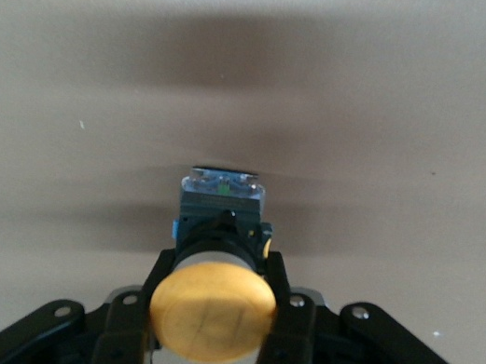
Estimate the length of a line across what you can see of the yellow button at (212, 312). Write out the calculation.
Physical size: about 3.7 cm
Edges: (150, 312), (274, 312)
Size in the image = 274 - 150 = 124 px
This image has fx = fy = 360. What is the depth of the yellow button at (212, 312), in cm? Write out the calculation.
Distance from the camera = focal length * physical size / size in the image = 360 * 3.7 / 124 = 10.7 cm
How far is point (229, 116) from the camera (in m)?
0.167
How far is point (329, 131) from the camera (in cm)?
16.9
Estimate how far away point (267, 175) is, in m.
0.177
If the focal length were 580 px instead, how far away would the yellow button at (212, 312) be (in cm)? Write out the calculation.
Distance from the camera = focal length * physical size / size in the image = 580 * 3.7 / 124 = 17.3 cm
